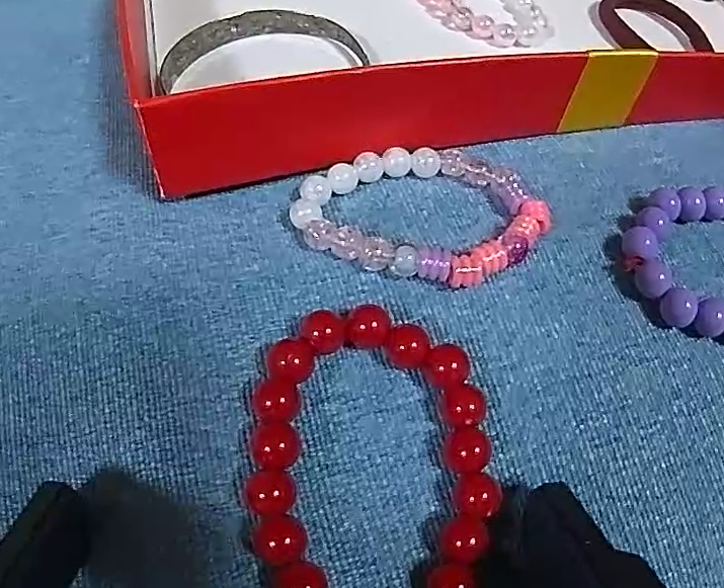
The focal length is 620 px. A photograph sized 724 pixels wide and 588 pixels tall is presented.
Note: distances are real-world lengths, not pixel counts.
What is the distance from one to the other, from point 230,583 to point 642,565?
0.237 feet

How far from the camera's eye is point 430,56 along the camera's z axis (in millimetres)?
186

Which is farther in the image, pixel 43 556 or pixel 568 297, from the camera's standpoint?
pixel 568 297

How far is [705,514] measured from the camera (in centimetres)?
11.4

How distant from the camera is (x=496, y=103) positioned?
6.10 inches

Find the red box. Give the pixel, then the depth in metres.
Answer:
(503, 115), 0.159 metres

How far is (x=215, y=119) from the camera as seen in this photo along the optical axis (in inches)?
5.31

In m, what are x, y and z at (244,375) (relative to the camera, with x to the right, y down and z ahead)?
(-0.024, 0.017, 0.127)

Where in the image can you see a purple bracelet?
(640,244)

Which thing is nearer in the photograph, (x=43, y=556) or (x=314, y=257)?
(x=43, y=556)

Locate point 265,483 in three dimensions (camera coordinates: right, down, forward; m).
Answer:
(-0.018, 0.036, 0.112)

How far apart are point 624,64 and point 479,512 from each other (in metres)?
0.12

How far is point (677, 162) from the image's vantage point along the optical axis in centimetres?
17.0

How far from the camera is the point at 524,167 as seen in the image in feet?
0.54

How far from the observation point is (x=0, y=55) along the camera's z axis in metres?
0.20

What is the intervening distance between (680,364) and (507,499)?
2.17 inches

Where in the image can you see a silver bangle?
(260,39)

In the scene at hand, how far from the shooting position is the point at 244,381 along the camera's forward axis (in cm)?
12.6

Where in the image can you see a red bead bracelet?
(272,495)

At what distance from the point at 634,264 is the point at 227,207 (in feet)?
0.34

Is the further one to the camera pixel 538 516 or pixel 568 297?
pixel 568 297
